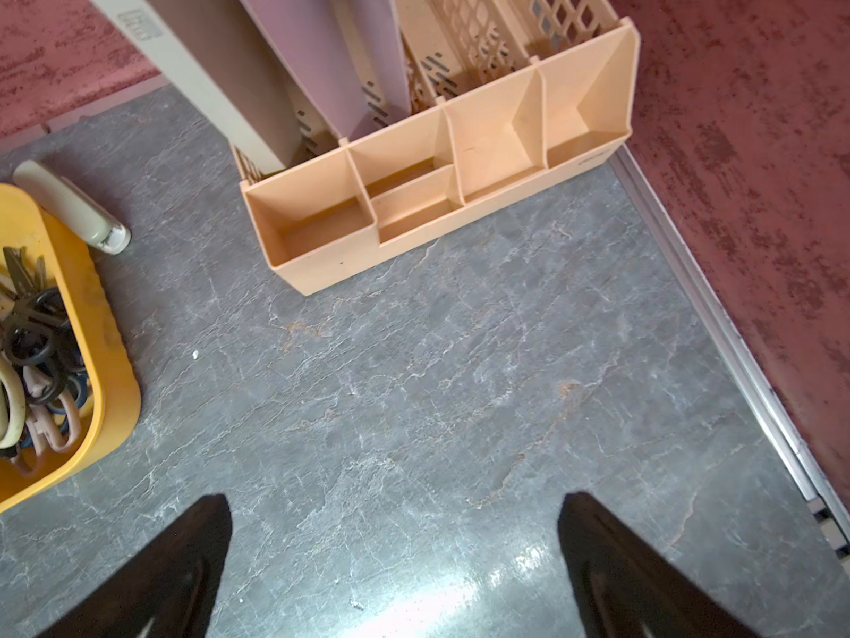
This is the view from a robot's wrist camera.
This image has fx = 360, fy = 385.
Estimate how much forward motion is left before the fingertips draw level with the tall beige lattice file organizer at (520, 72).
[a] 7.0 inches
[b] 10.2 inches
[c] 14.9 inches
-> b
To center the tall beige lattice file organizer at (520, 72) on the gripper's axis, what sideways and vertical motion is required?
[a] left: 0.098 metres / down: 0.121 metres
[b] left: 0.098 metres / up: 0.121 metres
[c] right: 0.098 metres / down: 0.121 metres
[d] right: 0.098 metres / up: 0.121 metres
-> d
